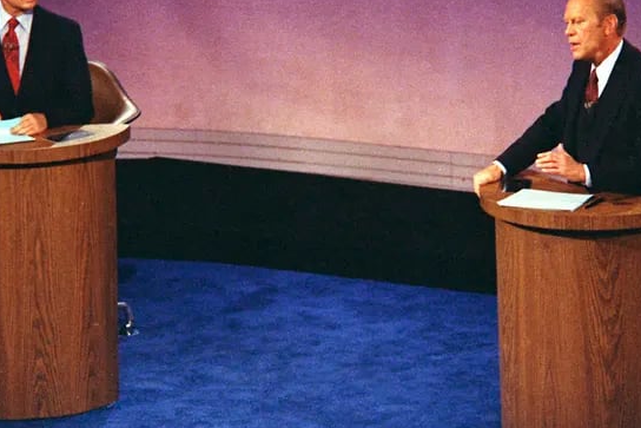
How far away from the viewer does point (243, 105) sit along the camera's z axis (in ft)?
55.0

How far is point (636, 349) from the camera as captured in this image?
363 inches

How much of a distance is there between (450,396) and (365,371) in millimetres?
739

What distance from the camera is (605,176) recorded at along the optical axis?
385 inches

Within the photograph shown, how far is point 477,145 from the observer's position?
15.5 m

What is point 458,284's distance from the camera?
1492 cm

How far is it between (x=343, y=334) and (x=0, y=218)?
2.85 metres

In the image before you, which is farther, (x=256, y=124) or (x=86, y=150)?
(x=256, y=124)

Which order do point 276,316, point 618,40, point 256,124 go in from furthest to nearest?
point 256,124 → point 276,316 → point 618,40

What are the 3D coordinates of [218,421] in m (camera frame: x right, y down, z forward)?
(-0.38, 0.78, 11.38)

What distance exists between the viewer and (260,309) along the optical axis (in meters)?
14.3

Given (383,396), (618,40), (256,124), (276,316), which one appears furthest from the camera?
(256,124)

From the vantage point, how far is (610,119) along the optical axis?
9.98 meters

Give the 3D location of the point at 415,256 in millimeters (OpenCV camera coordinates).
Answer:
(486, 217, 15489)

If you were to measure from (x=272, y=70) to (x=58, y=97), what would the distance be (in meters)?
4.25

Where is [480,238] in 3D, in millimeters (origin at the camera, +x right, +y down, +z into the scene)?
(813, 126, 15396)

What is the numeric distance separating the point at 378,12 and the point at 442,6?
50 cm

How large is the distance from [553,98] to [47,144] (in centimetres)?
445

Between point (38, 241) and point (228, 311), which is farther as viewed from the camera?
point (228, 311)

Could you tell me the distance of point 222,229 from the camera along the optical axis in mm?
16485

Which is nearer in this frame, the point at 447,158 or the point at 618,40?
the point at 618,40

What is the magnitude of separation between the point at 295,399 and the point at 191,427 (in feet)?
2.43

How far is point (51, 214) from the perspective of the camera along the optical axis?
1111 centimetres
